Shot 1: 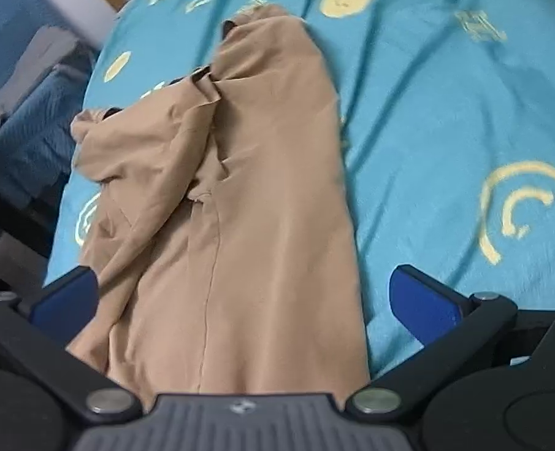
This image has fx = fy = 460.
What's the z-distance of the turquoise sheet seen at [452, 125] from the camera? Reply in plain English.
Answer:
I'd say 29.9 cm.
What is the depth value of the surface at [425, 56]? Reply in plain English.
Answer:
I'd say 35.0 cm.
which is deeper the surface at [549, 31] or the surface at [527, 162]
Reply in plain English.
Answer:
The surface at [549, 31] is further away.
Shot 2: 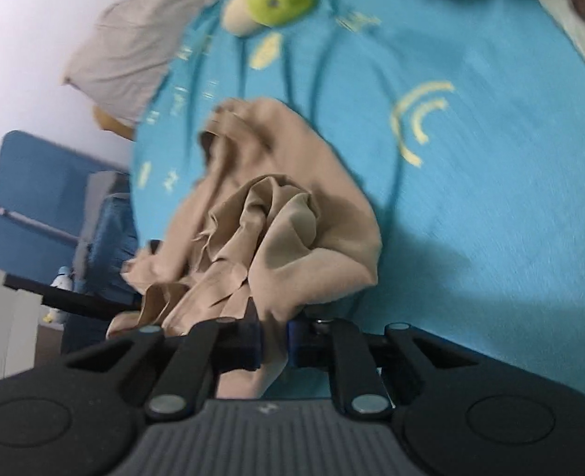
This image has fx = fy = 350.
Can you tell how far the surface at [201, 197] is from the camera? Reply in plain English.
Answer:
35.4 cm.
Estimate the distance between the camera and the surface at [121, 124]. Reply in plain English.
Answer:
104.5 cm.
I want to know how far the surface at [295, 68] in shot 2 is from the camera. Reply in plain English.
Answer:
It's about 38.4 cm away.
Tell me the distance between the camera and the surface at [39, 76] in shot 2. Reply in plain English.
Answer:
About 91.7 cm from the camera.
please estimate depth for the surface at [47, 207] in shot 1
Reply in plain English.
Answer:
I'd say 116.8 cm.
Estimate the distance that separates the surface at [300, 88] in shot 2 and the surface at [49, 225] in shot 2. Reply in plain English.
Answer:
Looks like 137.0 cm.
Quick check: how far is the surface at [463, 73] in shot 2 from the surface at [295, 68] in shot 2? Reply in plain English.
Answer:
It's about 22.9 cm.
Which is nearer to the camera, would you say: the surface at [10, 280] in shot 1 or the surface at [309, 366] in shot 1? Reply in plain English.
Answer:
The closer one is the surface at [309, 366] in shot 1.
